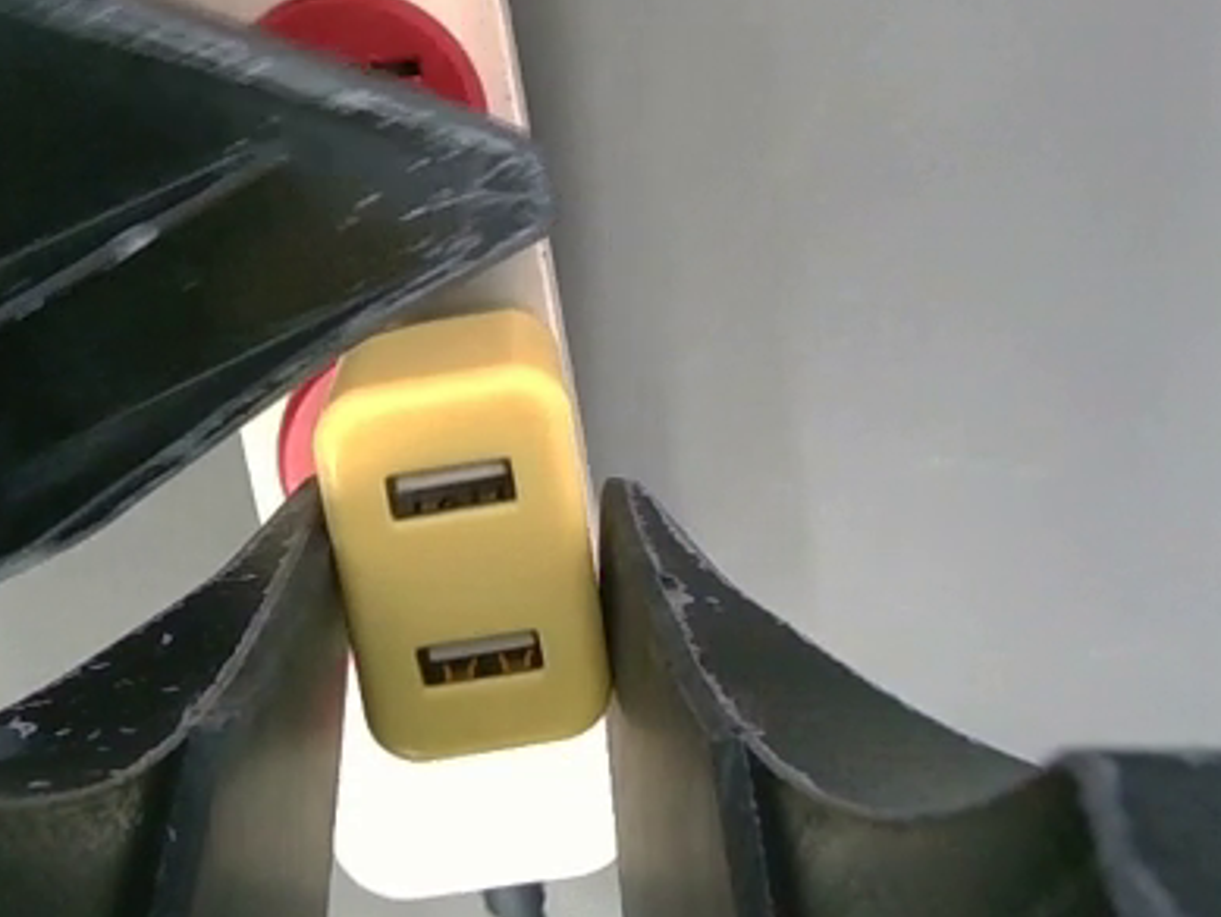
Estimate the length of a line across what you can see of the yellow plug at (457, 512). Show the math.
Real size: about 4.6 cm
Edges: (422, 323), (502, 746)
Size in the image = sqrt((502 - 422)^2 + (746 - 323)^2) = 430 px
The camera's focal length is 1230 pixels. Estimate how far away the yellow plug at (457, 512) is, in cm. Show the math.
Depth = focal length * real size / size in the image = 1230 * 4.6 / 430 = 13.2 cm
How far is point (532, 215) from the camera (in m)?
0.152
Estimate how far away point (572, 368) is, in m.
0.214
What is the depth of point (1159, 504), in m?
0.217
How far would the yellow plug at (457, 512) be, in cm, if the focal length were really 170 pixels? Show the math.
Depth = focal length * real size / size in the image = 170 * 4.6 / 430 = 1.8 cm
